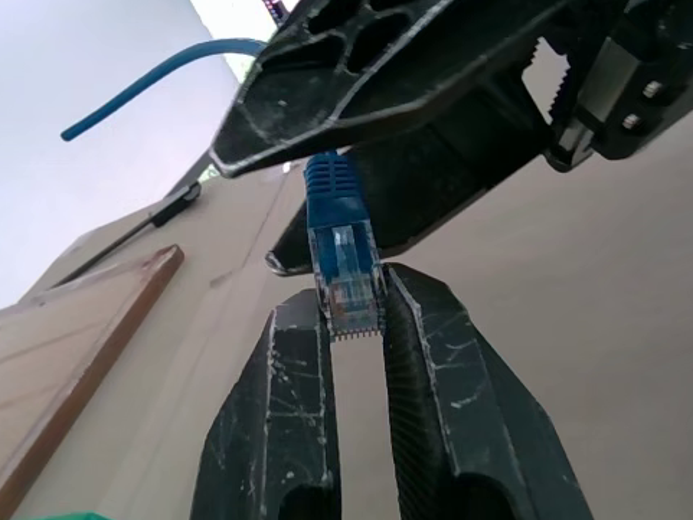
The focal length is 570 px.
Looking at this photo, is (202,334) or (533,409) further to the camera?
(202,334)

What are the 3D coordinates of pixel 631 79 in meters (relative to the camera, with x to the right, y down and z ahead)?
(0.046, -0.029, 0.095)

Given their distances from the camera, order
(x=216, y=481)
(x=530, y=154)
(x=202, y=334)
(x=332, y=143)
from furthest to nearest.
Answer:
(x=202, y=334) > (x=530, y=154) > (x=332, y=143) > (x=216, y=481)

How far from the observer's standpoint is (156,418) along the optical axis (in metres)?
0.327

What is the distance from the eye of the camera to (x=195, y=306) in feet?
1.401

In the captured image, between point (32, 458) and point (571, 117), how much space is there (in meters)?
0.364

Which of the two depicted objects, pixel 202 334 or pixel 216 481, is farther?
pixel 202 334

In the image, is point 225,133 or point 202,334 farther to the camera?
point 202,334

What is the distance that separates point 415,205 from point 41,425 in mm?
335

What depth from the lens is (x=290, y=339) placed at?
76mm

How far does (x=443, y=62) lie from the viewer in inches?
3.06

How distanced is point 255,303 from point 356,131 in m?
0.314

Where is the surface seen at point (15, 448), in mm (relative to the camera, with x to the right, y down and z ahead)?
(-217, 124, 350)

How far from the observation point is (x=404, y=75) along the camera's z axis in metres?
0.077

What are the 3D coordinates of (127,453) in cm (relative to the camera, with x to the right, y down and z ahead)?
(-12.4, 11.0, 31.0)

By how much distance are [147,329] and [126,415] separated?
103 millimetres

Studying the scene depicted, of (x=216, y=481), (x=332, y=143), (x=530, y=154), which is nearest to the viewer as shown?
(x=216, y=481)

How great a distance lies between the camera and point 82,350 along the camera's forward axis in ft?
1.411

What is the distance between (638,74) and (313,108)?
54mm

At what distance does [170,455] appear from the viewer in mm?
289

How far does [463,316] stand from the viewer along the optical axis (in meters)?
0.080

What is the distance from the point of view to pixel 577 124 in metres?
0.109
